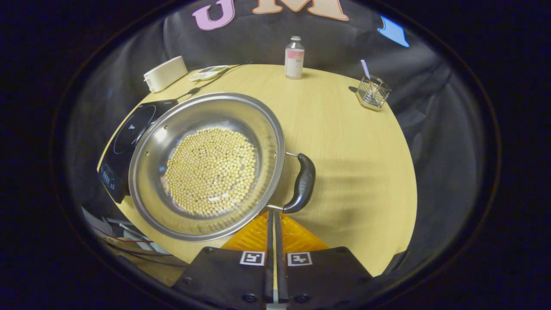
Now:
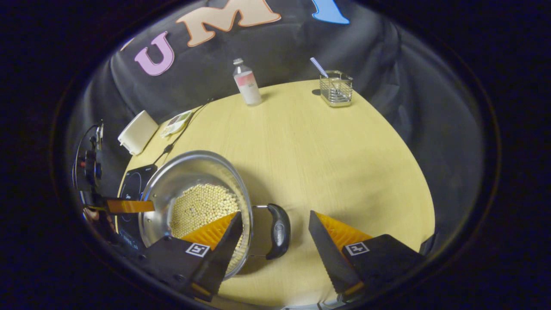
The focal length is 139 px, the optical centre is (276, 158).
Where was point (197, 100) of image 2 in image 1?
[236, 59]
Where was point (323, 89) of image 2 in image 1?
[360, 89]
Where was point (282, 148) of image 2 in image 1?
[309, 120]
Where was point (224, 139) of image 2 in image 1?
[256, 97]
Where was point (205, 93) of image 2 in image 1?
[248, 55]
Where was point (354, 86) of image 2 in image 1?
[389, 97]
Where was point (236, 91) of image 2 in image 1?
[280, 62]
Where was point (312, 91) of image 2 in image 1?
[349, 87]
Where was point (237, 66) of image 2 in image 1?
[293, 42]
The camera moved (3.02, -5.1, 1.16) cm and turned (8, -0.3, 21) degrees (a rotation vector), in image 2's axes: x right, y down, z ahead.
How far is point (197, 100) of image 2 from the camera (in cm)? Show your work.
Match in image 1: (236, 59)
Lens distortion: too large to triangulate
Depth ≈ 57.2 cm
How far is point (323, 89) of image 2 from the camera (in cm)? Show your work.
Match in image 1: (360, 89)
Lens distortion: too large to triangulate
Depth ≈ 35.6 cm
